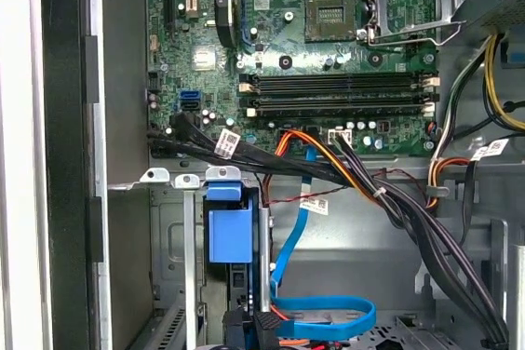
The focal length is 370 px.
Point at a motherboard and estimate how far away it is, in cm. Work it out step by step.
Pixel: (262, 51)
Edge pixels: (148, 57), (436, 57)
Span in pixels = 436 - 148 = 288 px
Real span ≈ 24.5 cm
Distance from the camera = focal length × real span / span in pixels = 370 × 24.5 / 288 = 31.5 cm
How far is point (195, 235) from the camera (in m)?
0.19
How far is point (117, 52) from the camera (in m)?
0.25
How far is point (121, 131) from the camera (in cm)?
25.8
